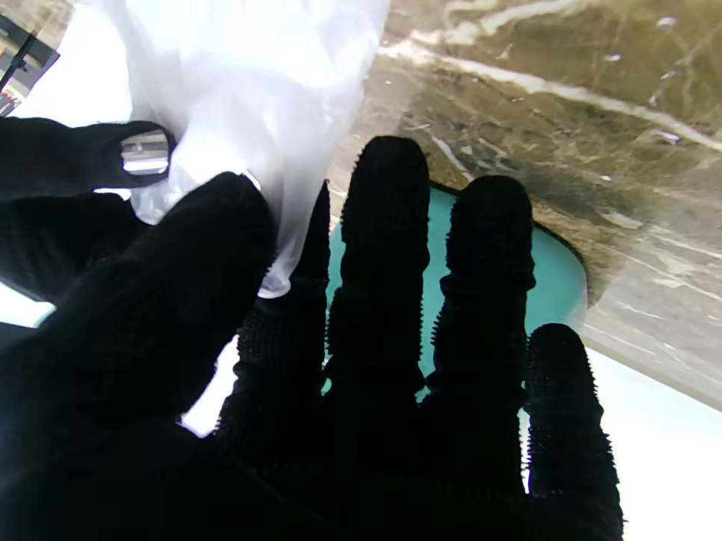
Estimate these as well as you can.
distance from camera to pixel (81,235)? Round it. approx. 16 centimetres
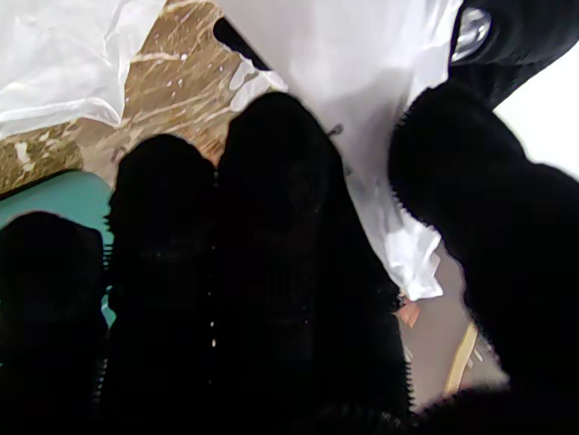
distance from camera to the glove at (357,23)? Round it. approx. 8 centimetres
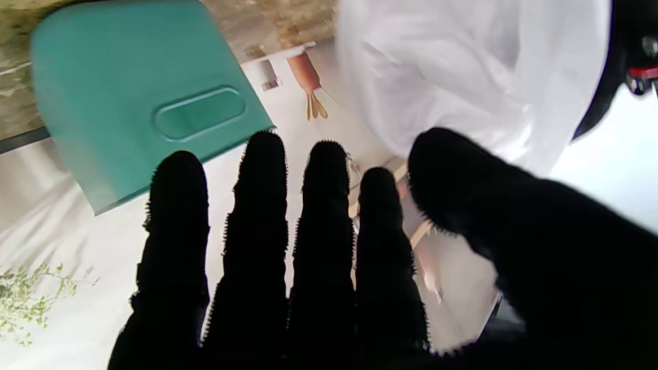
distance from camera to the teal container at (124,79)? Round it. approx. 22 centimetres
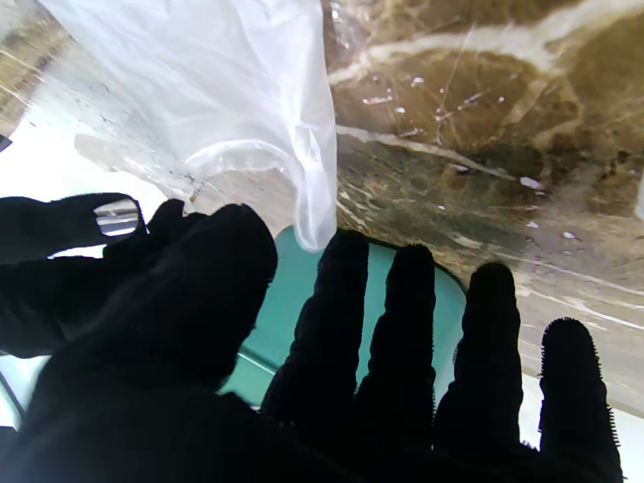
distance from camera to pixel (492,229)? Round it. approx. 15 centimetres
